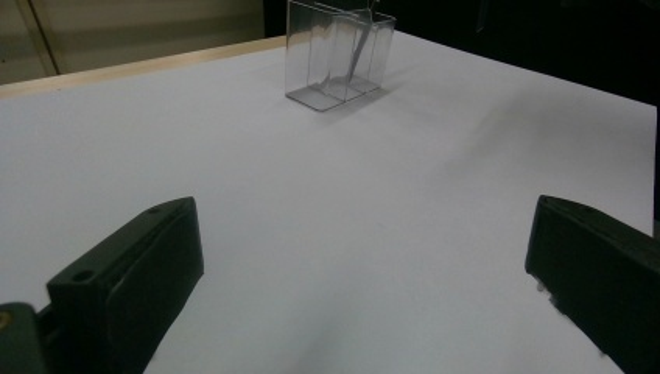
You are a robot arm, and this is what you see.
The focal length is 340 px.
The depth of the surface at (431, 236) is 24.0 cm.
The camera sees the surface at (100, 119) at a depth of 30.6 cm.
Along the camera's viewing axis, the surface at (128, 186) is 24.1 cm out.
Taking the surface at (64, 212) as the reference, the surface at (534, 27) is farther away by 55.7 cm.
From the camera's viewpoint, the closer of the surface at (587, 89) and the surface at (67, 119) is the surface at (67, 119).
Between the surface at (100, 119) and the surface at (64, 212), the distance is 12.6 cm.
